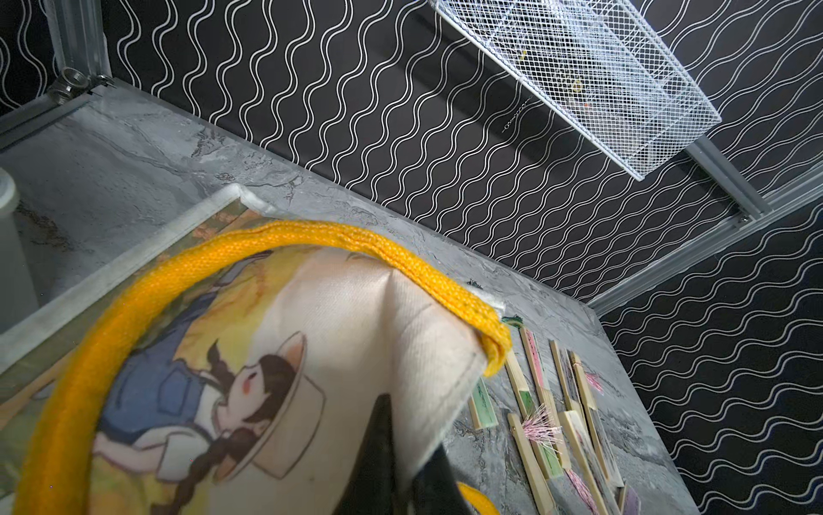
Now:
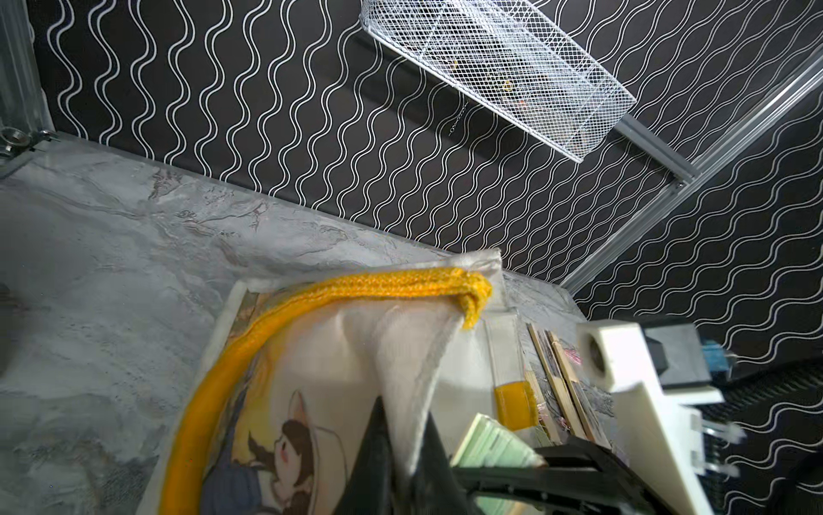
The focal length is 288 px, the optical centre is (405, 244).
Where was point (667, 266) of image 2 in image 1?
[712, 305]
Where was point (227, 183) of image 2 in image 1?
[266, 150]
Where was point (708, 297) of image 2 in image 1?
[757, 346]
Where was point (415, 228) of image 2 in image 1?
[445, 222]
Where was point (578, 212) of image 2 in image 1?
[622, 231]
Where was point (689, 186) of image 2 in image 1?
[755, 222]
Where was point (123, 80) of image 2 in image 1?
[180, 33]
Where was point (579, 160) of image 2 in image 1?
[640, 177]
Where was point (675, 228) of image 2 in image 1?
[730, 265]
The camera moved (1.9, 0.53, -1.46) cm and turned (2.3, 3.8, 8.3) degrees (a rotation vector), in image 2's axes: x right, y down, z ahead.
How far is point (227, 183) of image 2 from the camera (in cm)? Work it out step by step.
In image 1: (266, 150)
Lens distortion: small
Without the rotation = (266, 150) rotated by (-2.3, -3.8, -8.3) degrees = (232, 182)
Disparity in x = 232 - 227 = 5 px, too small to triangulate
Depth by eye ~ 48.6 cm
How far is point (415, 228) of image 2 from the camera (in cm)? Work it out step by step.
In image 1: (445, 222)
Lens distortion: small
Without the rotation = (445, 222) rotated by (-2.3, -3.8, -8.3) degrees = (423, 230)
Disparity in x = 423 - 415 = 8 px, too small to triangulate
Depth by eye ~ 63.9 cm
